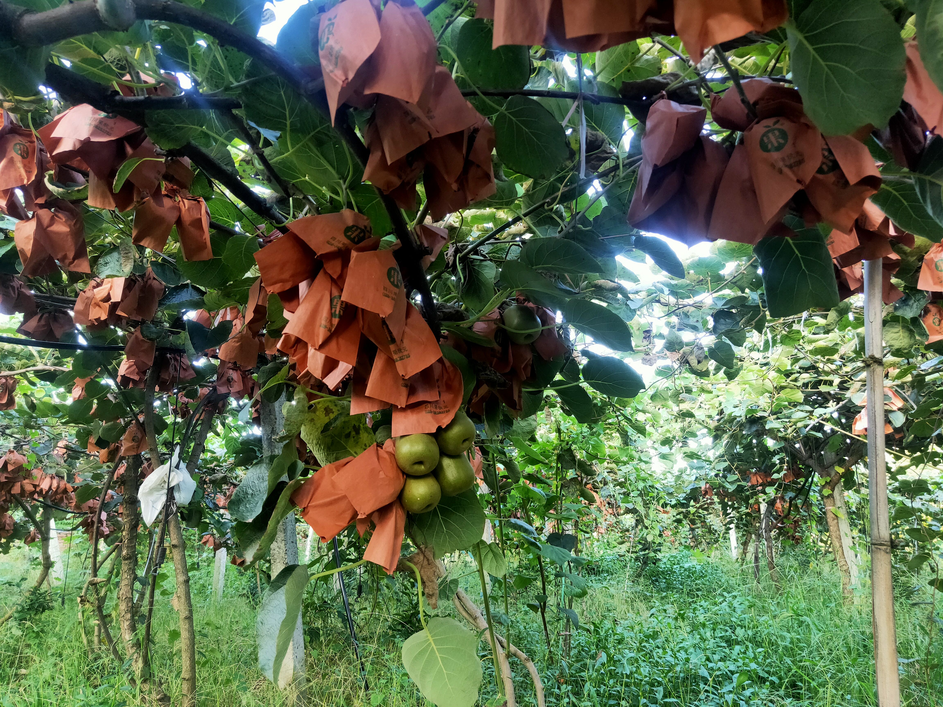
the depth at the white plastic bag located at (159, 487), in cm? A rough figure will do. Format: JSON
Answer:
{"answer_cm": 206}
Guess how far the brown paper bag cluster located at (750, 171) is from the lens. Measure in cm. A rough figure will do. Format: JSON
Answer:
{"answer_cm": 85}
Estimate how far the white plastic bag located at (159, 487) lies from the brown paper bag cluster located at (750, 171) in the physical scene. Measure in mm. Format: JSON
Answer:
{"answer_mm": 2000}
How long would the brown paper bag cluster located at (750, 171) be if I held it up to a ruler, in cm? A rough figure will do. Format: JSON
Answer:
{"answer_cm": 33}
